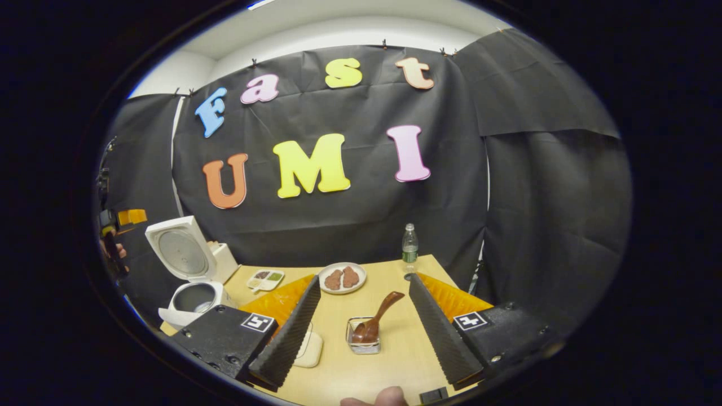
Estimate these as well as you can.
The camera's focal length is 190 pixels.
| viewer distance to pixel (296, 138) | 80cm |
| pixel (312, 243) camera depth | 85cm |
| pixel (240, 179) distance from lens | 78cm |
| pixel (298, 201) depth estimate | 83cm |
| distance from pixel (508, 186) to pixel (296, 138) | 110cm |
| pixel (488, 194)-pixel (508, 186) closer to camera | pixel (508, 186) |
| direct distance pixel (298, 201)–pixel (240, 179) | 36cm |
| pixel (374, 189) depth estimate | 84cm |
